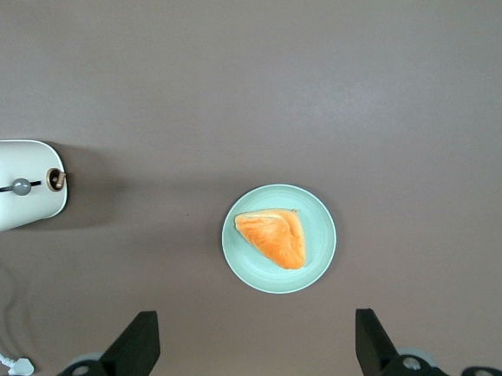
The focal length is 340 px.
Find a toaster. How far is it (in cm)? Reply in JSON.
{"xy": [35, 206], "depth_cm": 50.8}
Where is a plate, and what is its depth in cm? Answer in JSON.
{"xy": [321, 245], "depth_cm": 59.8}
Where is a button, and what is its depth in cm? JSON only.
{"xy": [20, 187], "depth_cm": 45.8}
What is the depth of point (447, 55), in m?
0.556
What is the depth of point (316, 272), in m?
0.604
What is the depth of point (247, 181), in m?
0.590
